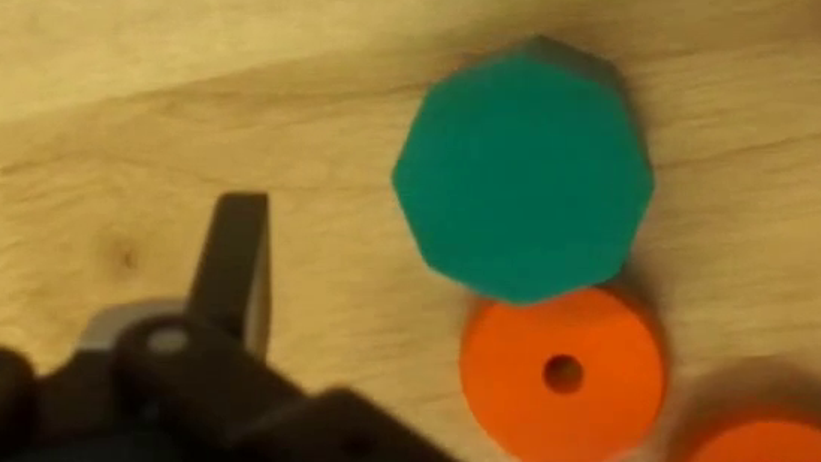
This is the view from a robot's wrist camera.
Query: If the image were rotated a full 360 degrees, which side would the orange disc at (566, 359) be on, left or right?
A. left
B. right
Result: B
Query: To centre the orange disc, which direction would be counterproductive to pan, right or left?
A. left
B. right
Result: A
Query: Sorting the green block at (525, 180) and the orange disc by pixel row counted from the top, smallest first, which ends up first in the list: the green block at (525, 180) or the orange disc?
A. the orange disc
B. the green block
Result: B
